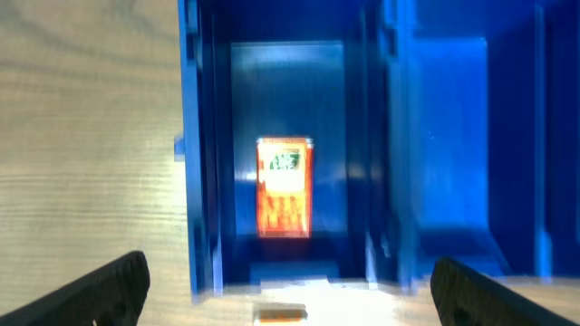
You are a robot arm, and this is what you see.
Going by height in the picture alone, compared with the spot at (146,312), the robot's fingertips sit higher.
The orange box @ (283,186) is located 73 mm from the end effector's fingertips.
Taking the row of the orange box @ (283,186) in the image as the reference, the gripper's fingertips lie below it.
